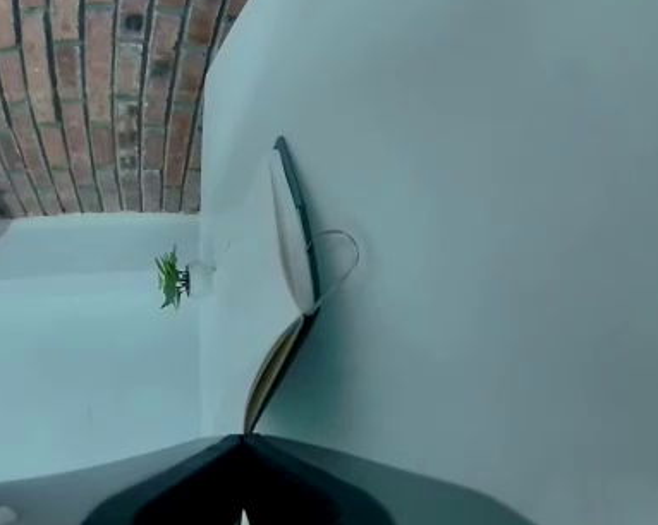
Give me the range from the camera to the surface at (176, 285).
33.5 cm
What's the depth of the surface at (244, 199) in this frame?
26.6 cm
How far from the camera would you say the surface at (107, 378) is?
48.3 cm
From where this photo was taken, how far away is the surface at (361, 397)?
13.9 cm
